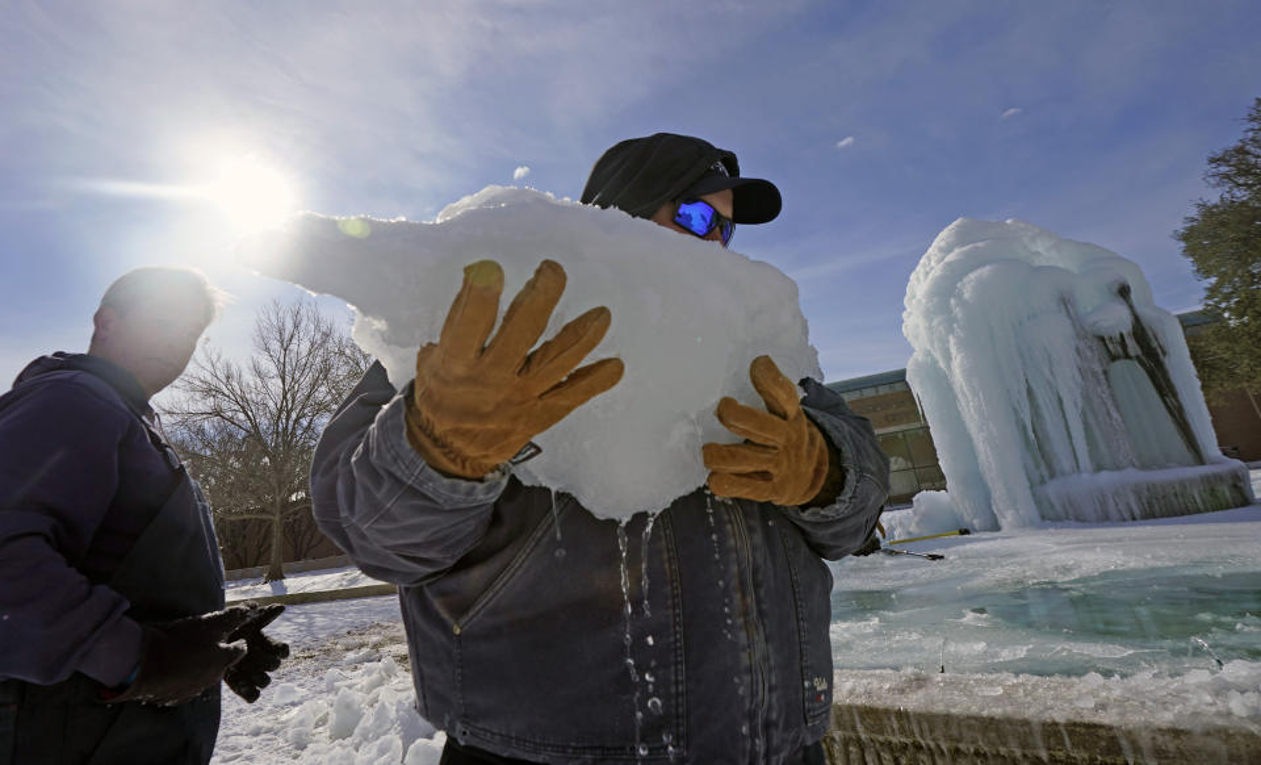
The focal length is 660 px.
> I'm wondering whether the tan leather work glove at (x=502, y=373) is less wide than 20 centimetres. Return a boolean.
True
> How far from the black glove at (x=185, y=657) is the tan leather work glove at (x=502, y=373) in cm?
72.7
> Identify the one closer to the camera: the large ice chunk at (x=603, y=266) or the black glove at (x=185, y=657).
large ice chunk
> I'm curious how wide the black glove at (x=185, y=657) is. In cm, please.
11.2
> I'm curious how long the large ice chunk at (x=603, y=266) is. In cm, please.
62.8
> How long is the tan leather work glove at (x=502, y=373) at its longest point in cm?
21.1
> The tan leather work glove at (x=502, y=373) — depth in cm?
58.8
